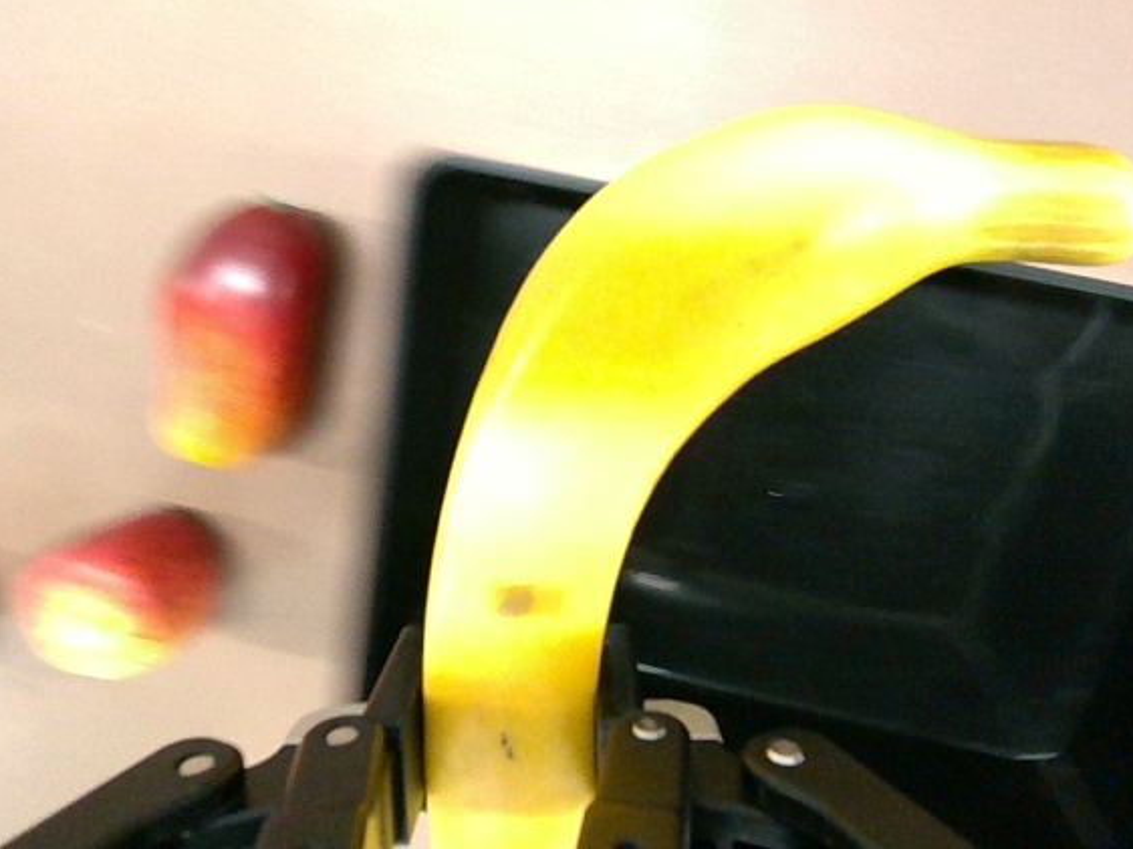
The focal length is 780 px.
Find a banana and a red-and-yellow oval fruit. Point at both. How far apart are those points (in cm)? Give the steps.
Banana: pixel (777, 224), depth ≈ 10.8 cm
Red-and-yellow oval fruit: pixel (244, 295), depth ≈ 29.3 cm
Gap in the image plane ≈ 15.0 cm
Depth gap = 29.3 - 10.8 = 18.5 cm
Distance = √(gap in the image plane² + depth gap²) = √(15.0² + 18.5²) = 23.8 cm
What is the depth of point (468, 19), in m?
0.30
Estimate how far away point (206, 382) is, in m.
0.31
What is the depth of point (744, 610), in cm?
36.2
